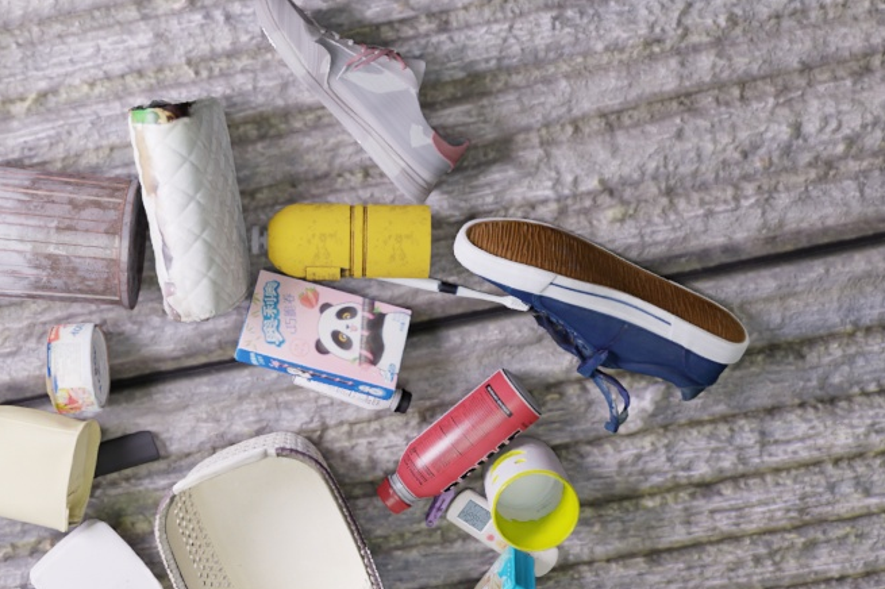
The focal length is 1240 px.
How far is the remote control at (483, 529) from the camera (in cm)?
126.6
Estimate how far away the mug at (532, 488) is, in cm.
120.6
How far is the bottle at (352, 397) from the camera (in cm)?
121.0
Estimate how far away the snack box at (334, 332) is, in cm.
117.8
